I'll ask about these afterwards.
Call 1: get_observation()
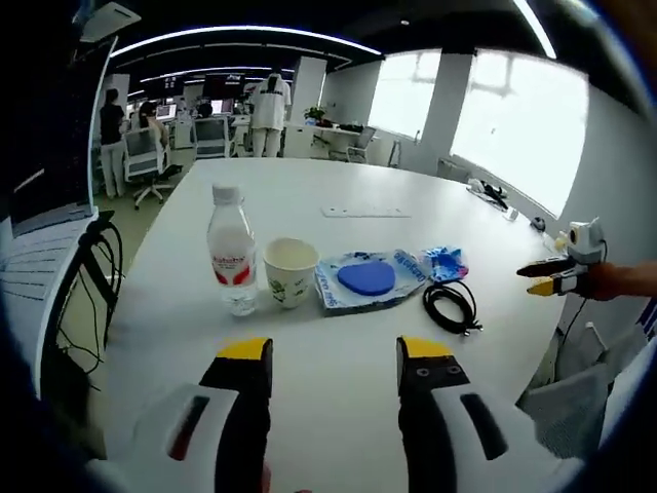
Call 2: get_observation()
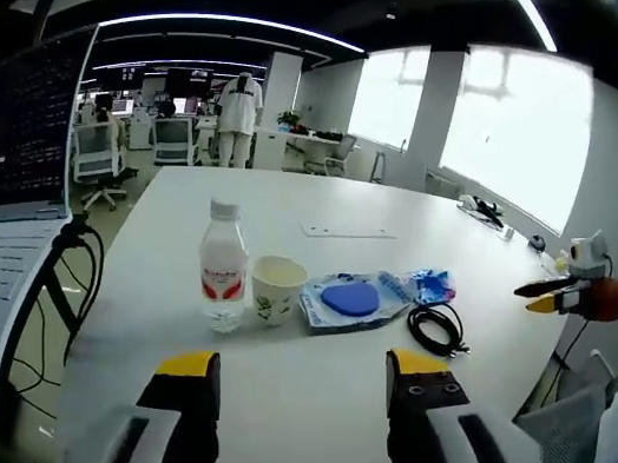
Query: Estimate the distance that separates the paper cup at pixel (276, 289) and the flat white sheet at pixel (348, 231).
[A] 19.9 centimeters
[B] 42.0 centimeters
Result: [B]
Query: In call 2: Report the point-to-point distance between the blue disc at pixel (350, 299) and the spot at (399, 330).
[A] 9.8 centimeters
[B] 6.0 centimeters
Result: [A]
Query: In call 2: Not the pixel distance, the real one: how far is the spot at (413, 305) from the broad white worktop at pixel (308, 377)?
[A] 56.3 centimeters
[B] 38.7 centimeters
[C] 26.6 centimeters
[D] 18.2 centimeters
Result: [C]
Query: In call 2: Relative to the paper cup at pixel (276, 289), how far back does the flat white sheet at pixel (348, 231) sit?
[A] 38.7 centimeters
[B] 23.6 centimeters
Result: [A]
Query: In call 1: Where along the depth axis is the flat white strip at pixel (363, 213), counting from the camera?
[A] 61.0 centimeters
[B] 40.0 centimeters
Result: [A]
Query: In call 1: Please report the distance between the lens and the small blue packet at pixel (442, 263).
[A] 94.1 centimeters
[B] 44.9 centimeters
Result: [B]
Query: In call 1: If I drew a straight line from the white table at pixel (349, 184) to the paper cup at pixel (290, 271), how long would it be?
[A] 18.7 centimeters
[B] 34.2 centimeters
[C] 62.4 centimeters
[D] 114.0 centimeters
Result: [C]
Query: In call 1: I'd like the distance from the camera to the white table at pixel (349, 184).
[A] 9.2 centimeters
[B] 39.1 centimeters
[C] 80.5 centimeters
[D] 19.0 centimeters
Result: [C]
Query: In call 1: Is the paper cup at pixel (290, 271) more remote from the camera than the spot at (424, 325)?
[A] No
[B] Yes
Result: [A]
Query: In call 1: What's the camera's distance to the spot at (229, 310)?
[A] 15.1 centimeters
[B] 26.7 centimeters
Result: [B]
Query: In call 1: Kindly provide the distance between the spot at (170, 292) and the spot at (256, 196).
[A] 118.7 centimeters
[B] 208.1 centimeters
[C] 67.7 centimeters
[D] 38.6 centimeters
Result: [D]
